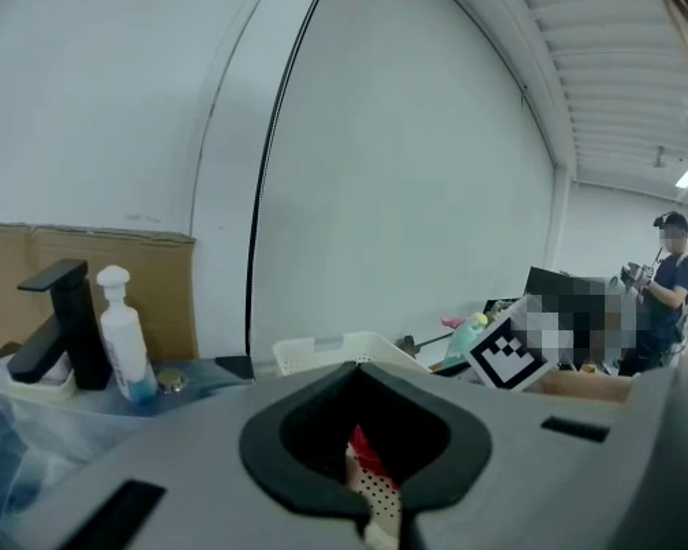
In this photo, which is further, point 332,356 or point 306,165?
point 306,165

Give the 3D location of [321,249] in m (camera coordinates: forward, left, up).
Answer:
(0.622, 0.069, 0.079)

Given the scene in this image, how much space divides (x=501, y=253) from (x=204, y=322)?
185.1 cm

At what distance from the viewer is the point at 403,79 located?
0.56m

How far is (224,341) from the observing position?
1.151 ft

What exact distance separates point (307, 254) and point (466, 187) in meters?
0.89

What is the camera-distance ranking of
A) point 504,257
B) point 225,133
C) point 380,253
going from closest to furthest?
point 225,133, point 380,253, point 504,257

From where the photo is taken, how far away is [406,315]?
935 millimetres

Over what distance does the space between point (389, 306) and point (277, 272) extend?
0.49 meters

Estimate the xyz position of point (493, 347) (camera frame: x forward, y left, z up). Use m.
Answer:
(0.158, -0.137, -0.069)

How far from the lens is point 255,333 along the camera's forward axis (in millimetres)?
589

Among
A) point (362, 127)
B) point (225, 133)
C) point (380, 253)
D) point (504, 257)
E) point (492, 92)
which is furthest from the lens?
point (504, 257)

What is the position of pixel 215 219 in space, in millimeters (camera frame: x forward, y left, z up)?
(291, 204, 86)

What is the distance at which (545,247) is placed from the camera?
2.37m

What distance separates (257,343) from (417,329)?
775mm

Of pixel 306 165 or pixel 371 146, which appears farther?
pixel 371 146

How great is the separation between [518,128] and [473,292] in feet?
4.71

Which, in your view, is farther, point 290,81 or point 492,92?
point 492,92

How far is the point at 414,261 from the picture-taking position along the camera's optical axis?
851mm

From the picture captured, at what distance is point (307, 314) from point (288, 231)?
27.4 centimetres

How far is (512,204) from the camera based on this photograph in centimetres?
128.9

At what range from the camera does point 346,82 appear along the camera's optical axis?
1.589 feet

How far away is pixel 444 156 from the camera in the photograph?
76.9 centimetres
